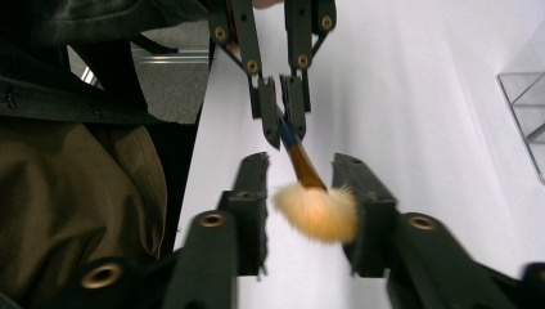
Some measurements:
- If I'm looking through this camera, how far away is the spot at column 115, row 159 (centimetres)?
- Its depth is about 37.2 centimetres.
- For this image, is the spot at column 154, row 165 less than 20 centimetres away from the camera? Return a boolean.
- false
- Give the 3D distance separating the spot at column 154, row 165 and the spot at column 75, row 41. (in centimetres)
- Somewhere around 16.0 centimetres.
